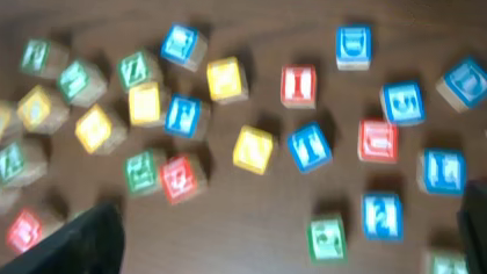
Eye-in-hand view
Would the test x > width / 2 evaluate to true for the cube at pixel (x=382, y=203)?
yes

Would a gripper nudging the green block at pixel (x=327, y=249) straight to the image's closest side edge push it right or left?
right

